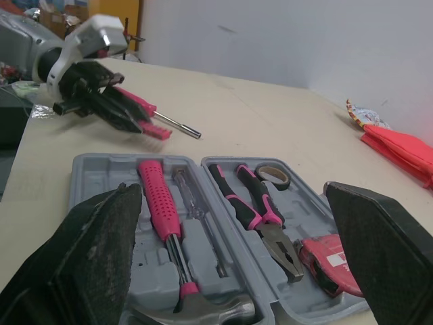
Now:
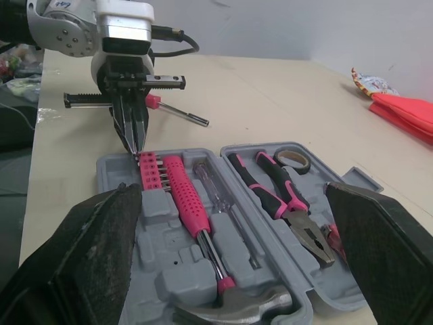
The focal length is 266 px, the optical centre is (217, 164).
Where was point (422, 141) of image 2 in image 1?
[409, 173]
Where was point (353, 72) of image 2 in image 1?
[348, 103]
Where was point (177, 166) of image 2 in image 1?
[155, 171]
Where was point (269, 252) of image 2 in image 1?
[237, 261]
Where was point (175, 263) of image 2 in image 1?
[140, 264]
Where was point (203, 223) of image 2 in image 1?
[174, 228]
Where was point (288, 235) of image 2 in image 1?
[259, 246]
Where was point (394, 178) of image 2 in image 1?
hidden
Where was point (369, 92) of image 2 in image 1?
[361, 123]
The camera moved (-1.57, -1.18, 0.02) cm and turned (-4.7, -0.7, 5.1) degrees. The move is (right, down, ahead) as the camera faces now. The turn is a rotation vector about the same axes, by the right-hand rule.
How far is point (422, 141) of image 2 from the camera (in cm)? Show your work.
Same point in image 1: (409, 173)
Lens distortion: small
Corrected for the turn = (409, 173) rotated by (4.7, 0.7, -5.1) degrees = (414, 134)
Shift in x = 414 - 422 = -8 px, too small to triangulate
Depth ≈ 49.6 cm
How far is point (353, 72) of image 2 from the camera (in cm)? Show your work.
Same point in image 1: (348, 103)
Lens distortion: small
Corrected for the turn = (348, 103) rotated by (4.7, 0.7, -5.1) degrees = (348, 67)
Shift in x = 348 - 353 = -5 px, too small to triangulate
Depth ≈ 69.6 cm
